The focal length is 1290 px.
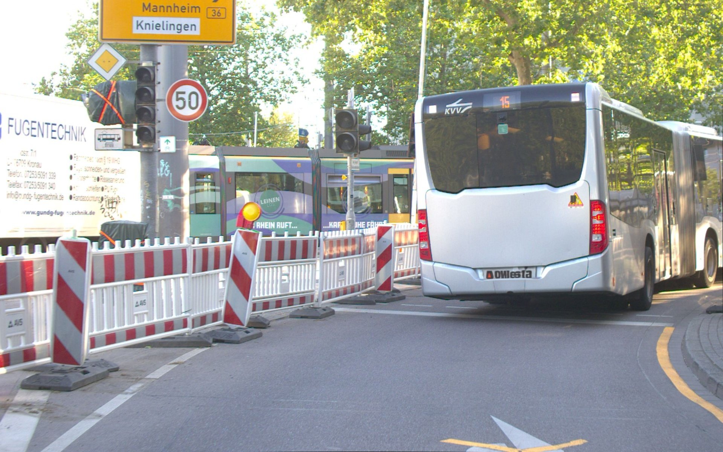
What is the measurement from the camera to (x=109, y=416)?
9056 mm

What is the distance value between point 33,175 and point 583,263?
10.9 meters

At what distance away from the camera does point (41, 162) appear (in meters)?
22.8

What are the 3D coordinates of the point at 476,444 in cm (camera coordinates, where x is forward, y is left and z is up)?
(837, -76, -144)

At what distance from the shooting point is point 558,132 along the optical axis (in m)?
15.9

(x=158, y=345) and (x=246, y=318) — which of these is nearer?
(x=158, y=345)

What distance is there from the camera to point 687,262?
22260 millimetres

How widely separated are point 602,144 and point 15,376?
796 cm

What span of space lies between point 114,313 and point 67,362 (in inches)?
47.4

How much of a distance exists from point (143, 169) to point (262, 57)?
1880 inches

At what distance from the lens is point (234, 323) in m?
14.0

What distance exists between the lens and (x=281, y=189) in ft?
131

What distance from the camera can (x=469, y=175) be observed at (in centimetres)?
1628

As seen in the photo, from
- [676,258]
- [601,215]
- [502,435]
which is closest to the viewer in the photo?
[502,435]

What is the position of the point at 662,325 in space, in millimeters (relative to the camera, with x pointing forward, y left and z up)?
(17015, -3995, -1367)

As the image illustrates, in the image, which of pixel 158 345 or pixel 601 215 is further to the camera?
pixel 601 215

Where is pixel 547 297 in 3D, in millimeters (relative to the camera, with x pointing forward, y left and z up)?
(16598, -2422, -967)

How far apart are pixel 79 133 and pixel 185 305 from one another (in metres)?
11.8

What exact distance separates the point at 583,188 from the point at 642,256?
229cm

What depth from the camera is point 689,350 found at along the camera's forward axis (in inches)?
565

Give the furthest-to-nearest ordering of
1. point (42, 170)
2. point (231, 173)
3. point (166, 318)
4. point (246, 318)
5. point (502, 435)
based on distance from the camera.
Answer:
point (231, 173), point (42, 170), point (246, 318), point (166, 318), point (502, 435)

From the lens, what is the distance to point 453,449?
27.0ft
